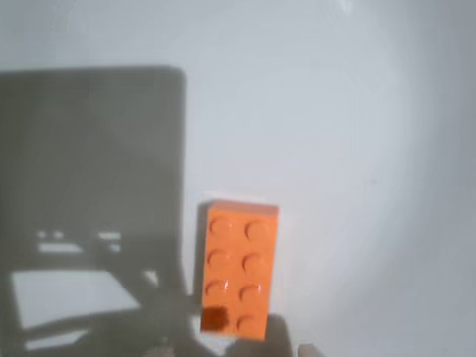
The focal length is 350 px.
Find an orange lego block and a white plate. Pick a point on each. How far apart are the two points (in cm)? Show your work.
Orange lego block: pixel (241, 271), depth ≈ 10.2 cm
White plate: pixel (414, 166), depth ≈ 10.2 cm
Gap across the image ≈ 5.8 cm
Depth gap = 10.2 − 10.2 = 0.0 cm
Total distance = √(gap across the image² + depth gap²) = √(5.8² + 0.0²) = 5.8 cm
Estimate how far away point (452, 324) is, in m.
0.10
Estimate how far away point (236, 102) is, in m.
0.11
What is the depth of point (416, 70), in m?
0.10
